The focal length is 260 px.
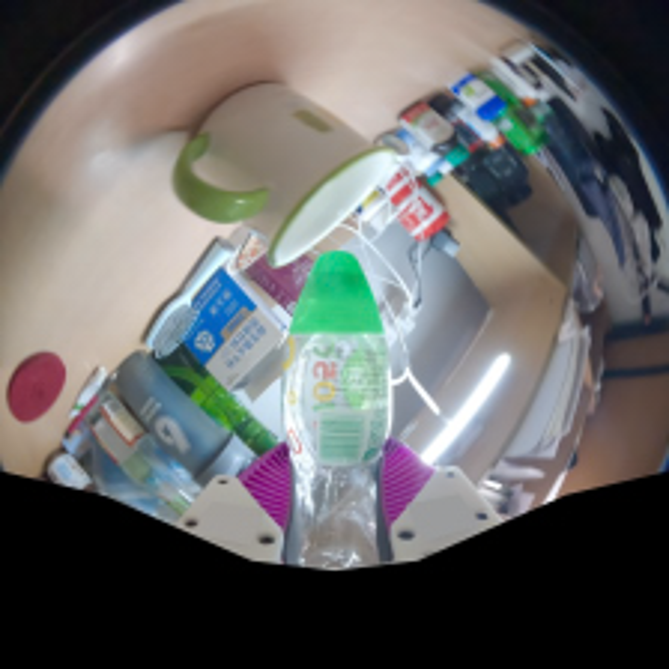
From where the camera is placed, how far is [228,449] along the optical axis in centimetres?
28.5

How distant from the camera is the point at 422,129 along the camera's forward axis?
0.27 metres

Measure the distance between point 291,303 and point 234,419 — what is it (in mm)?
201

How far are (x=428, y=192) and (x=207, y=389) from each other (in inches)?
21.85

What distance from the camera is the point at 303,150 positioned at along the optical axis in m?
0.10

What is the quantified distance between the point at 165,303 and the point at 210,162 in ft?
0.71

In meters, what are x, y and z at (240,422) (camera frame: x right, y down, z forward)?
(-0.146, 0.139, 0.371)

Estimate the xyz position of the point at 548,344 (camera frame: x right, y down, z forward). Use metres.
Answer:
(0.367, 0.020, 0.335)

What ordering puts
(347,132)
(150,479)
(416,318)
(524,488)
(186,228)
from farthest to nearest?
(416,318), (524,488), (150,479), (186,228), (347,132)

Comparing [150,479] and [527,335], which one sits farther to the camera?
[527,335]

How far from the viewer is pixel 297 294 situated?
0.39 m

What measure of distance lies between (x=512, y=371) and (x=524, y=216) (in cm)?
60.6

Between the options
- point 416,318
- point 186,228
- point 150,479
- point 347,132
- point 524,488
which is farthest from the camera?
point 416,318

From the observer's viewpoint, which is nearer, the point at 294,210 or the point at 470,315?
the point at 294,210

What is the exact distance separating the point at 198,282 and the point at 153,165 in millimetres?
181

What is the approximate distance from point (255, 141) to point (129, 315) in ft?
0.68

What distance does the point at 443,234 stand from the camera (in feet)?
1.59

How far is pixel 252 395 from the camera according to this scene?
36.1cm

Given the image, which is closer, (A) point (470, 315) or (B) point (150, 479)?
(B) point (150, 479)

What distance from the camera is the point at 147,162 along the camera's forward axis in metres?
0.09

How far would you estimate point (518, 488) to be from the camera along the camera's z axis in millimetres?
376

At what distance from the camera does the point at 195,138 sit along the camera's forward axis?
0.268 ft

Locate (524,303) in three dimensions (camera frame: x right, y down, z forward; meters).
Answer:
(0.435, -0.069, 0.481)
